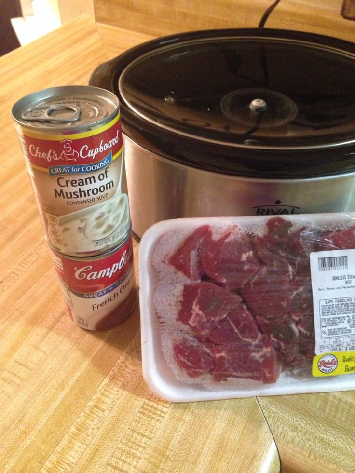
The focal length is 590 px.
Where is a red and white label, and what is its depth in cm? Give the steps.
Position in the image: (98, 287)
Endpoints: (71, 317), (132, 247)
Size in the image = √((132 − 71)² + (317 − 247)²) = 93 px
Physical size ≈ 6.9 cm
Depth = focal length × physical size ÷ size in the image = 590 × 6.9 ÷ 93 = 43.8 cm
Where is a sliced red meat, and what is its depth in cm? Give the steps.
Position in the image: (247, 361)
Endpoints: (215, 361), (278, 361)
Size in the image = 278 − 215 = 63 px
Physical size ≈ 4.5 cm
Depth = focal length × physical size ÷ size in the image = 590 × 4.5 ÷ 63 = 42.1 cm
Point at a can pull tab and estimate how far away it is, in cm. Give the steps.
Position in the image: (49, 114)
Endpoints: (21, 114), (79, 113)
Size in the image = √((79 − 21)² + (114 − 113)²) = 58 px
Physical size ≈ 3.8 cm
Depth = focal length × physical size ÷ size in the image = 590 × 3.8 ÷ 58 = 38.7 cm
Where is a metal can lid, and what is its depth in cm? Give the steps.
Position in the image: (65, 108)
Endpoints: (12, 112), (117, 104)
Size in the image = √((117 − 12)² + (112 − 104)²) = 105 px
Physical size ≈ 7.0 cm
Depth = focal length × physical size ÷ size in the image = 590 × 7.0 ÷ 105 = 39.3 cm
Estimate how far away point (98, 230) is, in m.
0.398
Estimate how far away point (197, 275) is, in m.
0.434
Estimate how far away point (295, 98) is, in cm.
49.7
